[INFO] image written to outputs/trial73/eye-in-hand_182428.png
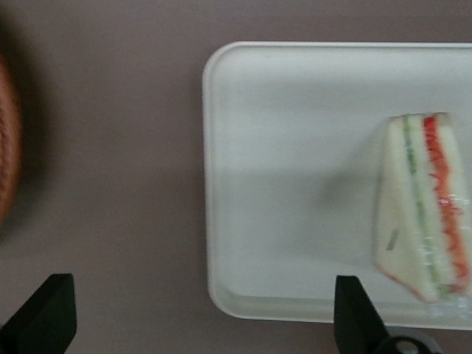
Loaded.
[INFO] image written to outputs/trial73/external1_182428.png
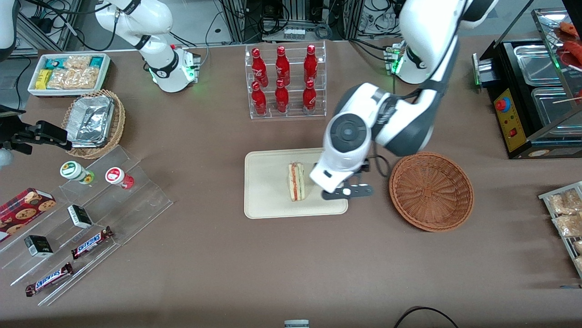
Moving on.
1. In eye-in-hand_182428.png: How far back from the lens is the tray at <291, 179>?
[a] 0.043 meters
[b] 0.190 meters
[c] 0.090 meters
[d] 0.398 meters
d
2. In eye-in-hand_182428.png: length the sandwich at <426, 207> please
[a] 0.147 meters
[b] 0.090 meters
a
